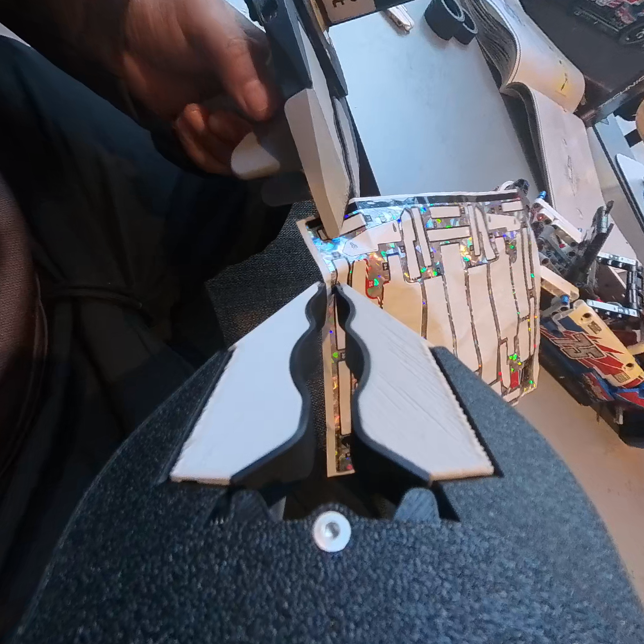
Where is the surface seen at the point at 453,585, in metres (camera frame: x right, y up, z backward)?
(0.018, -0.037, -0.045)

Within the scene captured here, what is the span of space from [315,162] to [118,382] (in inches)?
7.21

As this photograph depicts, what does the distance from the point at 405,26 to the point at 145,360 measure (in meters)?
0.412

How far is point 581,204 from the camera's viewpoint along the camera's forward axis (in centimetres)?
43.4

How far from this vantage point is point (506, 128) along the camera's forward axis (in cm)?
39.6

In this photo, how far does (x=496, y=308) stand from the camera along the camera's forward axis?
0.197 m

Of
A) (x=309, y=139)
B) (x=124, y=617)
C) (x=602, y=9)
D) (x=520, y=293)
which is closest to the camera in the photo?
(x=124, y=617)

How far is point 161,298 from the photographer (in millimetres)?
291

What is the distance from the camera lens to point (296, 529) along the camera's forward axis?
5.2 centimetres

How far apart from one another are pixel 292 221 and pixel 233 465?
0.915m

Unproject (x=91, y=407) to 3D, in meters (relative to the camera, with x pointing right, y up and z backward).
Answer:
(-0.144, -0.053, -0.213)

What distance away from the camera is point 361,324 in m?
0.108

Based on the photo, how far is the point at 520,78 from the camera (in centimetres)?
41.0

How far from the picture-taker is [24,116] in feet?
0.794

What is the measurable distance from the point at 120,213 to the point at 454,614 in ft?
1.020

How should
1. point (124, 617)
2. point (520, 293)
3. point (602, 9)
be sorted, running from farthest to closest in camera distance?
1. point (602, 9)
2. point (520, 293)
3. point (124, 617)

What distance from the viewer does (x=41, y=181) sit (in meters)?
0.237

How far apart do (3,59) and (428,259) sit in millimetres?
338

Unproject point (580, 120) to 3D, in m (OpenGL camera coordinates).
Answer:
(0.402, 0.313, -0.494)

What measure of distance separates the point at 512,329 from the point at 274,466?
191 mm

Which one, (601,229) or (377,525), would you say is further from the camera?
(601,229)

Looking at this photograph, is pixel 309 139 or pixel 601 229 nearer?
pixel 309 139
